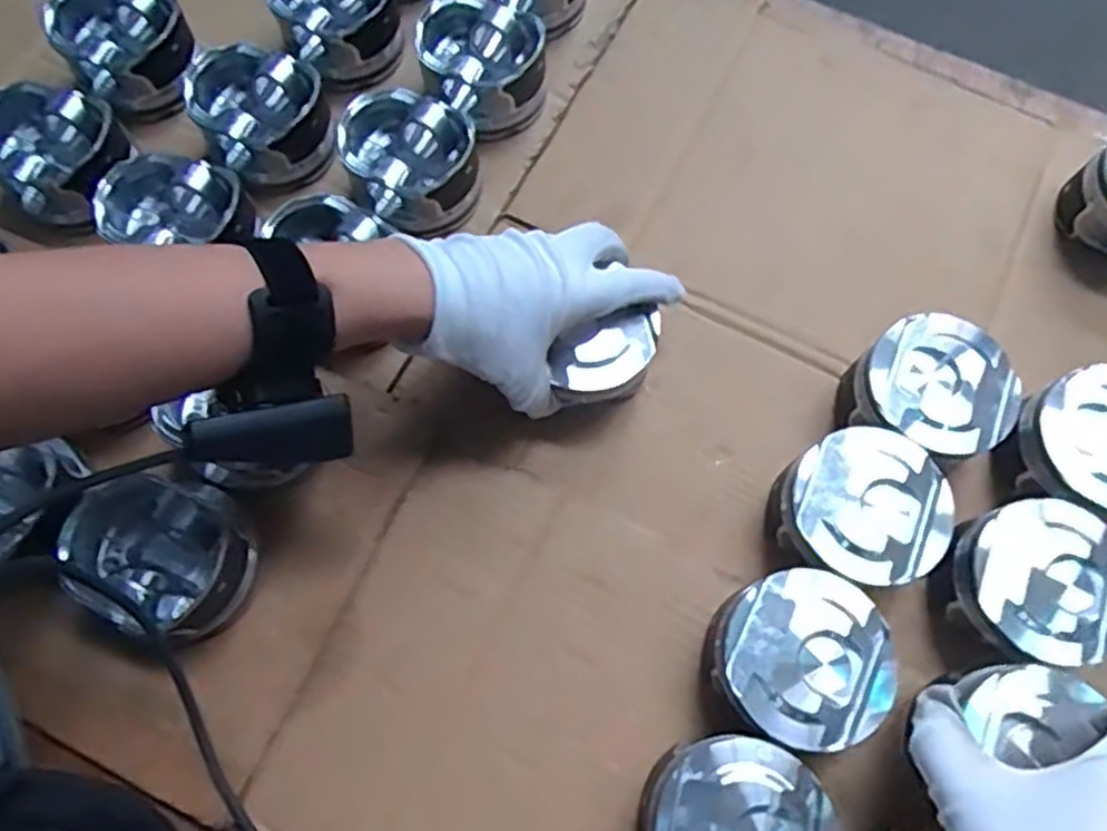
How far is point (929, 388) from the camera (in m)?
0.43
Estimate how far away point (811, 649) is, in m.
0.38
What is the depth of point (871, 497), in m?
0.41
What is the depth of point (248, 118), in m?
0.49
